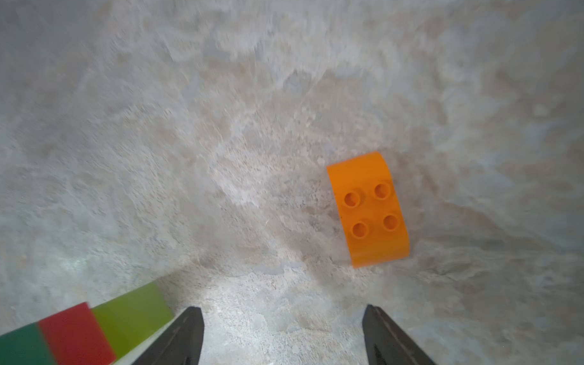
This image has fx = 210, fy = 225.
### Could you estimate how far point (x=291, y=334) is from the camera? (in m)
0.143 m

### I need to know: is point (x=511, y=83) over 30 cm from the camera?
No

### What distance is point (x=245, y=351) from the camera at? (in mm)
147 mm

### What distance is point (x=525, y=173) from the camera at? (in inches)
5.2 in

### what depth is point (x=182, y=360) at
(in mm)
71 mm

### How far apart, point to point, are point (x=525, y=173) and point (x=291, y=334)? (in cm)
17.0 cm

